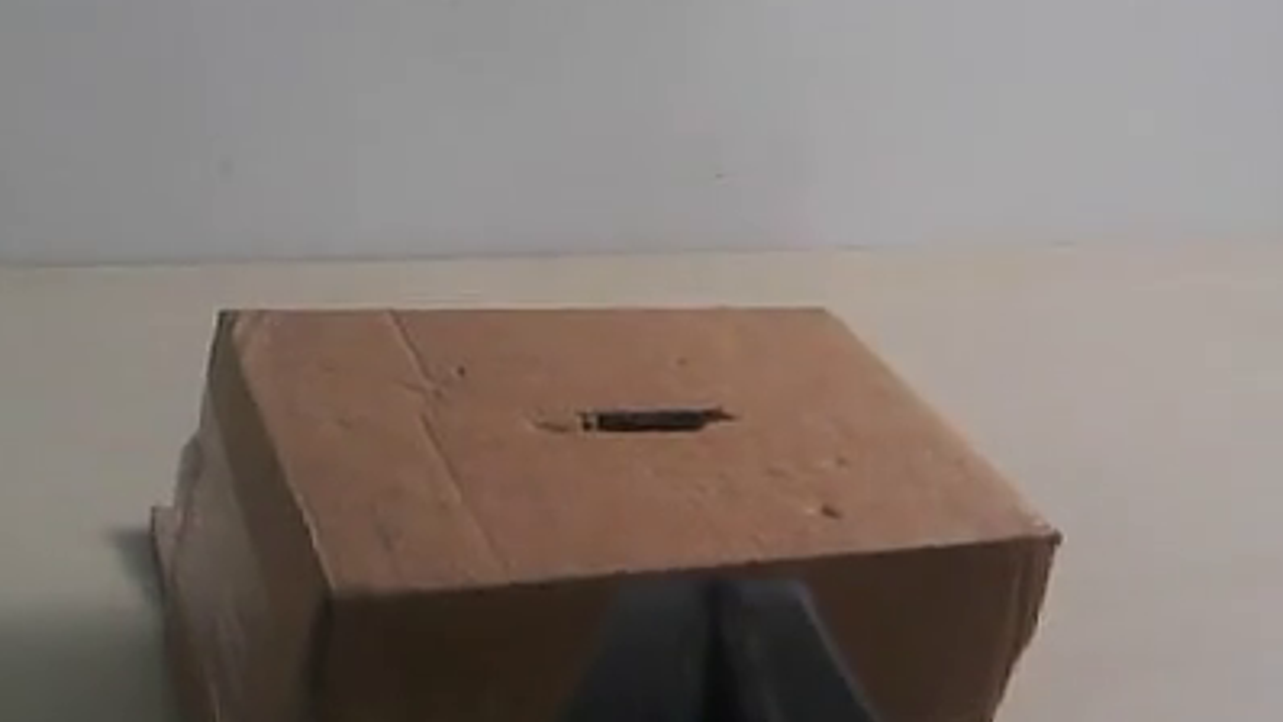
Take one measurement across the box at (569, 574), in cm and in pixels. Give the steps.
Physical size ≈ 22.5 cm
Edges: (172, 663), (999, 479)
Apparent size = √((999 − 172)² + (663 − 479)²) = 847 px
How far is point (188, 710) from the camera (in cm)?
41.4
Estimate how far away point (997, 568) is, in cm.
40.6
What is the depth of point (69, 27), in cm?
61.6
